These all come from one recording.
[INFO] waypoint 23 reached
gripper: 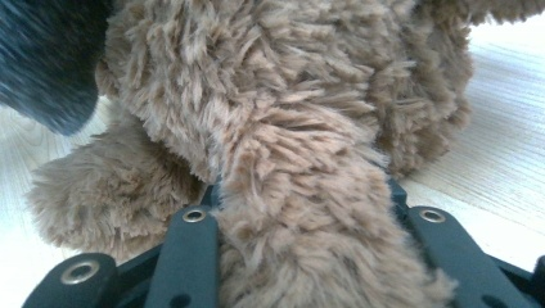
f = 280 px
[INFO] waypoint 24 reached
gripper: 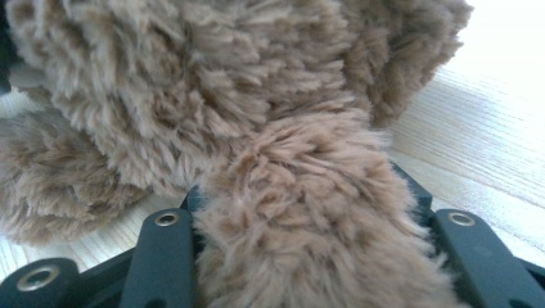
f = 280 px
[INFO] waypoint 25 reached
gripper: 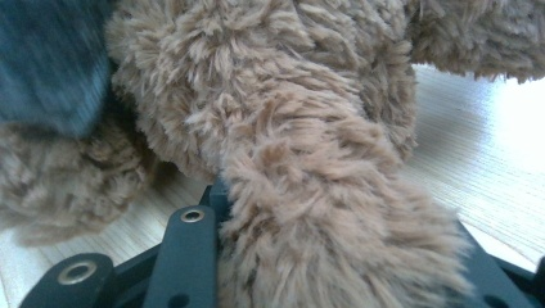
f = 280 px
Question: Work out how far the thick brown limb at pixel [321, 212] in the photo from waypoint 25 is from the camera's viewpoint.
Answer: Approximately 6.5 cm.

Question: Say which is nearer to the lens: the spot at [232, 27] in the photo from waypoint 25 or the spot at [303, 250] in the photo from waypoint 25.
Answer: That would be the spot at [303, 250] in the photo from waypoint 25.

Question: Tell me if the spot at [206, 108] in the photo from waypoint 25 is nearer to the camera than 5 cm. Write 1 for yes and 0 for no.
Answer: 0

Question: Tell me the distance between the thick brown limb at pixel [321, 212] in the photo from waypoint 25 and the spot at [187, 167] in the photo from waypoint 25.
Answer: They're about 5.9 cm apart.

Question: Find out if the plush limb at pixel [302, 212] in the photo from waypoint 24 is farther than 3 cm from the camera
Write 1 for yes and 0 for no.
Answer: 1

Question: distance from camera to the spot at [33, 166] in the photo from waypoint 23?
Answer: Approximately 22.5 cm.

